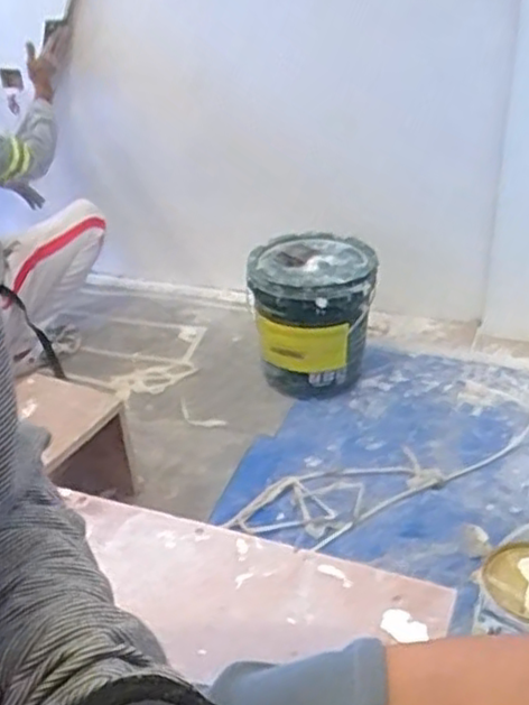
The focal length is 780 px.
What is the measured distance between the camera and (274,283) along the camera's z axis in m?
1.687

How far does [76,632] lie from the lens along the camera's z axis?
0.285 m

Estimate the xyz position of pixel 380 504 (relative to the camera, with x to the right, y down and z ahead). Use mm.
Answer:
(232, 305, 1566)

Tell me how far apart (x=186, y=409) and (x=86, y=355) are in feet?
1.151

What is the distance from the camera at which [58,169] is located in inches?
84.33

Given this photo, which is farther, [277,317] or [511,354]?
[511,354]

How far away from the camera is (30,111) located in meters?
1.974

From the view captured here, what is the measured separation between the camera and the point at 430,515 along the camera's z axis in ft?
5.012

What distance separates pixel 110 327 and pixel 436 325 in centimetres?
87.3

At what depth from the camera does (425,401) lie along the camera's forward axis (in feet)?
6.011

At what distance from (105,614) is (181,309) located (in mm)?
1951

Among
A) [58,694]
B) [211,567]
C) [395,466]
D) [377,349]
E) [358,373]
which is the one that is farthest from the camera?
[377,349]

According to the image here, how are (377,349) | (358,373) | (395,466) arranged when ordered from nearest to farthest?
1. (395,466)
2. (358,373)
3. (377,349)

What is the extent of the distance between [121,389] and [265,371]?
360 millimetres

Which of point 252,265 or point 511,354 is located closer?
point 252,265

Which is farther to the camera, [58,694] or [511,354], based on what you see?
[511,354]

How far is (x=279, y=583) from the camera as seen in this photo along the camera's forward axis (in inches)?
26.20

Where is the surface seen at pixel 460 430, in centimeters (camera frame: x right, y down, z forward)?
(42.7, 17.2, 172.3)

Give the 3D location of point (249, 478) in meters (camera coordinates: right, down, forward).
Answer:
(-0.032, 0.268, 1.664)

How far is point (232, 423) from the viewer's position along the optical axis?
1766 millimetres

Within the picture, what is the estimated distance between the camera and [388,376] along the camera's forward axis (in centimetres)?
189.9

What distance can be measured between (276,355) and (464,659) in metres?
1.327

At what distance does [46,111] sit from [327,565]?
1.634 m
